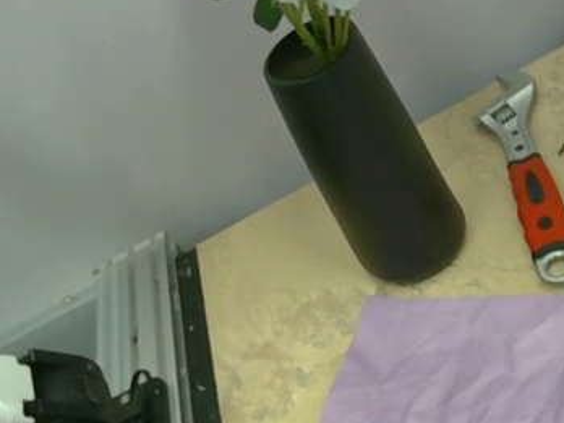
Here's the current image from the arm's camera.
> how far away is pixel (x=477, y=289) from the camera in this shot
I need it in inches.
21.6 inches.
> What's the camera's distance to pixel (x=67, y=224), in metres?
0.766 metres.
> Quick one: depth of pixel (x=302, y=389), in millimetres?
569 millimetres.
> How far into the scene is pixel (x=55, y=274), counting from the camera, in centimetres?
80.5 centimetres.
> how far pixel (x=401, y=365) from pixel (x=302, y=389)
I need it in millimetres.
88 millimetres.
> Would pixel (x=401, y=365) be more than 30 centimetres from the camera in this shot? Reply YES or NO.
YES.
